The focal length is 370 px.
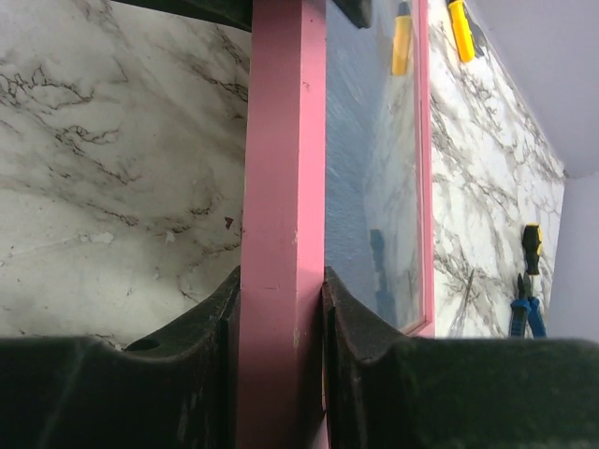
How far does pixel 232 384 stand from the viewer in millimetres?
92

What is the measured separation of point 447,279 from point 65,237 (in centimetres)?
40.4

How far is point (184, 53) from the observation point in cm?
26.9

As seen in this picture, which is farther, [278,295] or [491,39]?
[491,39]

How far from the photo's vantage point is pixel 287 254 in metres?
0.114

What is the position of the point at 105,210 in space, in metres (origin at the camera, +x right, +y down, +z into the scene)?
(-0.124, -0.011, 0.228)

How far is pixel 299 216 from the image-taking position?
0.114m

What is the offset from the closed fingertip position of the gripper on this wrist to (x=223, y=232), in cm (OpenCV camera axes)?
(-5.4, -1.5, 12.7)

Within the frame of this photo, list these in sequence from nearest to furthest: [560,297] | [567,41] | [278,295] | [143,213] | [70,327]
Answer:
[278,295] < [70,327] < [143,213] < [567,41] < [560,297]

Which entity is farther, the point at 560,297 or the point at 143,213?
the point at 560,297

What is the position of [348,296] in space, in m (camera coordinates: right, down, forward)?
(0.014, 0.021, 0.110)

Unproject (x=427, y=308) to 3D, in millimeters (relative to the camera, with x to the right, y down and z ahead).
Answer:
(133, 87, 390)

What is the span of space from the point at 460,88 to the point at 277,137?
48.8 cm

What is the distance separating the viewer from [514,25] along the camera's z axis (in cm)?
56.6

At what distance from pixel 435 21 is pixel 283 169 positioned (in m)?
0.493

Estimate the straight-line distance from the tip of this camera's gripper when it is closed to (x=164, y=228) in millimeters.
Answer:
135

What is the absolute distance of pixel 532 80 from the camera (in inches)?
24.83

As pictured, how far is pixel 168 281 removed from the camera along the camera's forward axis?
0.816ft

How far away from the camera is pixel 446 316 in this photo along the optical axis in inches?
17.50

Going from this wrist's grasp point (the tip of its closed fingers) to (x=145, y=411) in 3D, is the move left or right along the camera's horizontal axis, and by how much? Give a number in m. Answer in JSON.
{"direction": "left", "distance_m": 0.016}

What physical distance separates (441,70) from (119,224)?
0.447 meters

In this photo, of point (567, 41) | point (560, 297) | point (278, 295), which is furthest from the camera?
point (560, 297)

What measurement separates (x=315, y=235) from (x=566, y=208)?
815mm

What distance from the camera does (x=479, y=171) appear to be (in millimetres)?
529

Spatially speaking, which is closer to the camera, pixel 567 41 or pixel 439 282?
pixel 439 282

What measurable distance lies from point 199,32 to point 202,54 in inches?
0.69

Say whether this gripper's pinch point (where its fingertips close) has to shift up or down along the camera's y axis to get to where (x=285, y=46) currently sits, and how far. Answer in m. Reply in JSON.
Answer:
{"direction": "up", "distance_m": 0.081}
